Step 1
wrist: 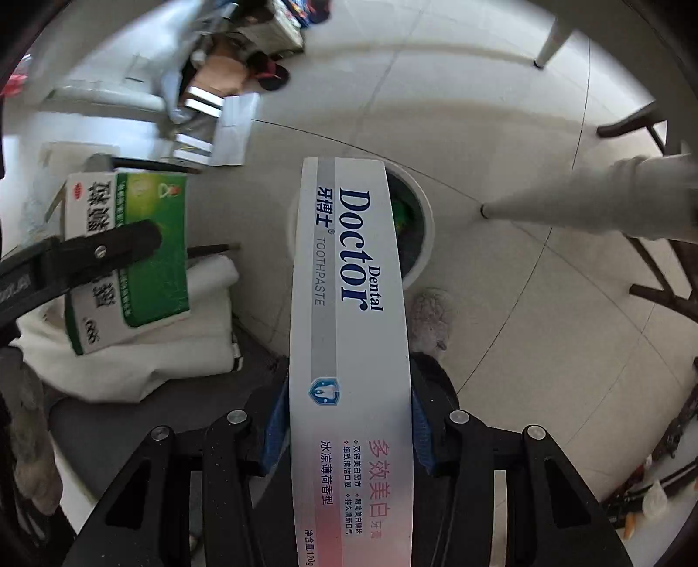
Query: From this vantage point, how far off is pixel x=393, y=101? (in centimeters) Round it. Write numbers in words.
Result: Sixty-one centimetres.
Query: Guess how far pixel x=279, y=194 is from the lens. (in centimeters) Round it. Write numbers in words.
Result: Seventy-five centimetres.
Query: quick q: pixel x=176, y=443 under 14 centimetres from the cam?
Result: Yes.
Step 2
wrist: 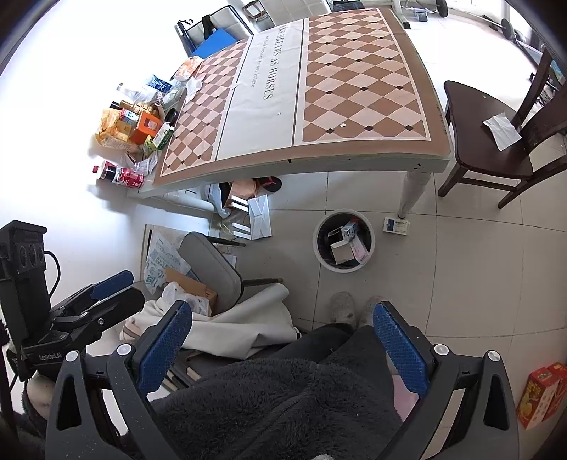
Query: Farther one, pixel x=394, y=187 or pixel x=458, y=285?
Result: Pixel x=394, y=187.
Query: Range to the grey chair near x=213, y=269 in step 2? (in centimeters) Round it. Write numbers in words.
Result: Ninety-four centimetres.
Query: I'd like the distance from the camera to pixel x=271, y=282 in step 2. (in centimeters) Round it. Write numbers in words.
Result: One hundred nineteen centimetres.
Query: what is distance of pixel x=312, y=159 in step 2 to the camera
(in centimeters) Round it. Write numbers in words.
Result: Forty-six centimetres.
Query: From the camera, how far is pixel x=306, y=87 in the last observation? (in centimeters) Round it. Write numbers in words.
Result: Forty-eight centimetres.
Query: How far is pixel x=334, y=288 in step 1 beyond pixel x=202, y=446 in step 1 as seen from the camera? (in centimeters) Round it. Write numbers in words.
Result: Five centimetres.
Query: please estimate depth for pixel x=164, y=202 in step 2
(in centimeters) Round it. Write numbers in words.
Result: One hundred twelve centimetres.
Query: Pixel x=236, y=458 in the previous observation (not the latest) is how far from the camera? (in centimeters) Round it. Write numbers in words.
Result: Six centimetres.
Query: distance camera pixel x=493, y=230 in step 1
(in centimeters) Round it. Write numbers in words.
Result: Sixty-three centimetres.
